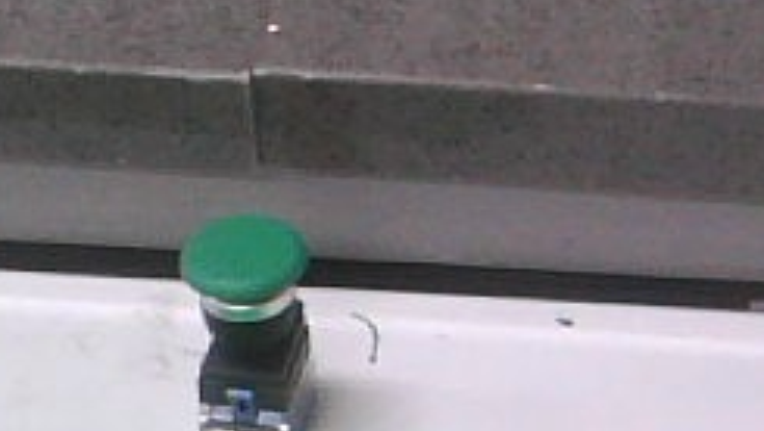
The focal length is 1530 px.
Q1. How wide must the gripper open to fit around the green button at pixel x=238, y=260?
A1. Around 0.037 meters.

